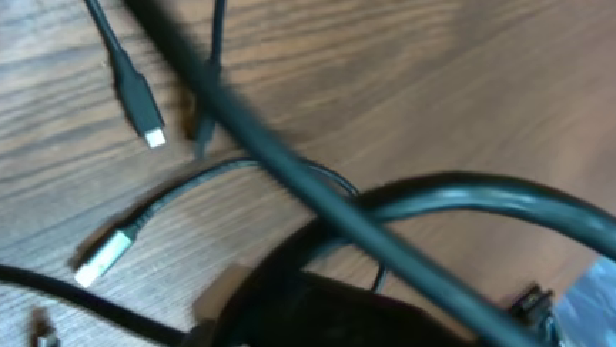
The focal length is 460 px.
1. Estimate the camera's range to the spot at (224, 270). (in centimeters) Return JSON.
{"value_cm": 24.8}
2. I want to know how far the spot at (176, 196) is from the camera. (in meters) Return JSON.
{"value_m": 0.216}
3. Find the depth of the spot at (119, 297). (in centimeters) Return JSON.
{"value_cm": 21.2}
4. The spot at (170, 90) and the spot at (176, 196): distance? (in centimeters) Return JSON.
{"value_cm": 5.0}
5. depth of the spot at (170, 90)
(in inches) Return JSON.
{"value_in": 8.0}
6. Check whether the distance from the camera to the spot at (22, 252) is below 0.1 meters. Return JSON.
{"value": false}
